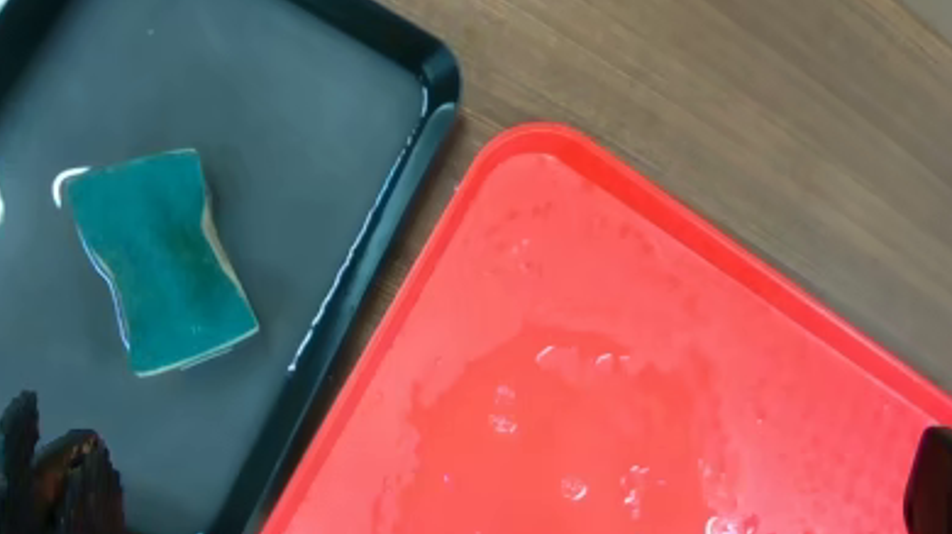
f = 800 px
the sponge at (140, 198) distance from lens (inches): 13.2
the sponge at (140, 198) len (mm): 89
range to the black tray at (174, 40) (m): 0.376
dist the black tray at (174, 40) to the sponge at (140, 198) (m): 0.085
